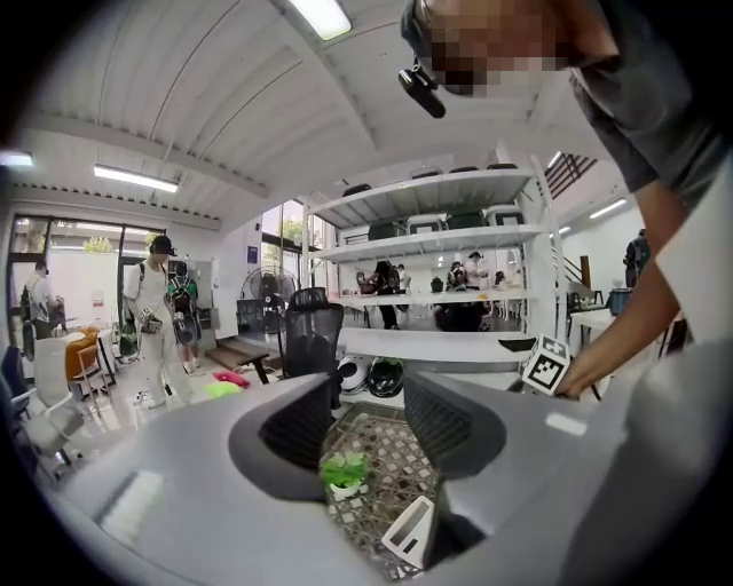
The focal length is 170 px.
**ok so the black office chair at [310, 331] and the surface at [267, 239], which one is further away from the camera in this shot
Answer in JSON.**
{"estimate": "surface at [267, 239]"}

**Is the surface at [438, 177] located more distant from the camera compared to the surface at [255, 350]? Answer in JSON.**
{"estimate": false}

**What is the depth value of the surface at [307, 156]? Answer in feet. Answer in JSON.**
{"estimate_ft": 6.1}

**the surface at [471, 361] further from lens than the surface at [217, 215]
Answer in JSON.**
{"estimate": false}

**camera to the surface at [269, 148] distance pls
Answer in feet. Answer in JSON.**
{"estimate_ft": 5.2}

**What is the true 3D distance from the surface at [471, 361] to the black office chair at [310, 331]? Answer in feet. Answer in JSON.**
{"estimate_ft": 3.7}

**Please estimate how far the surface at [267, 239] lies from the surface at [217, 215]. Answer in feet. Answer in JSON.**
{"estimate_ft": 6.1}

